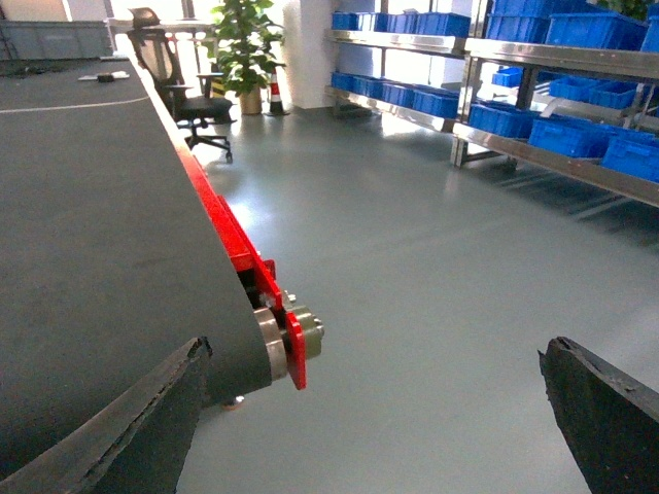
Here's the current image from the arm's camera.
**Question:** The surface at (100, 115) and the end roller @ (271, 345): which of them is farther from the lens?
**Answer:** the surface at (100, 115)

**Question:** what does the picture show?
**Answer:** an indoor workspace with a dark conveyor belt on the left, metal shelves of blue bins on the right, an office chair and a leafy plant in the back, and two dark gripper fingers at the bottom.

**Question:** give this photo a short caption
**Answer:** a conveyor belt beside an open grey floor, with storage shelves across the way.

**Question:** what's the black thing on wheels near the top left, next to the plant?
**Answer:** an office chair

